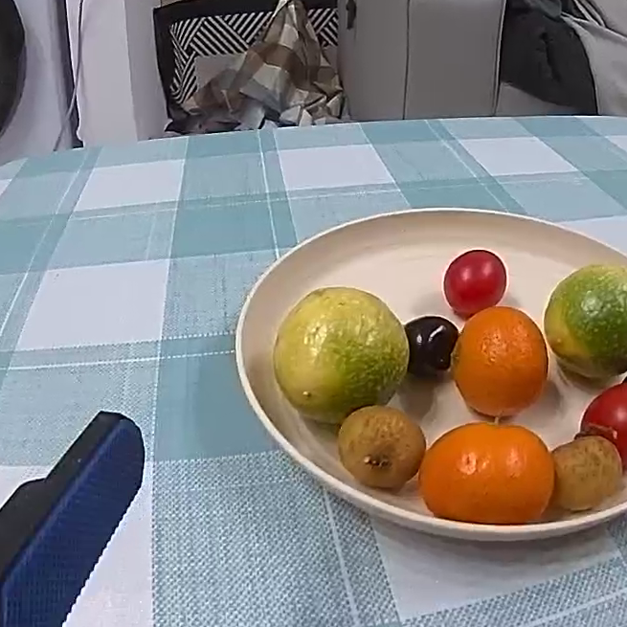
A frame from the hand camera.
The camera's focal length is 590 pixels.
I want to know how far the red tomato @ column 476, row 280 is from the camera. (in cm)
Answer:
The depth is 25.9 centimeters.
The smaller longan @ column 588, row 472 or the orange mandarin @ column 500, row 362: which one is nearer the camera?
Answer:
I'd say the smaller longan.
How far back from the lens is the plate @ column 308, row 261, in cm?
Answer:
Estimated at 27.6 centimeters.
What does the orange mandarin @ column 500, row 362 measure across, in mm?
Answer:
Somewhere near 36 millimeters.
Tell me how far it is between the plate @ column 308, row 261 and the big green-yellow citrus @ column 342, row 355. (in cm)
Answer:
Close to 9.6 centimeters.
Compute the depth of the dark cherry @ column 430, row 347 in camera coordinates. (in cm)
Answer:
It's roughly 22.5 centimeters from the lens.
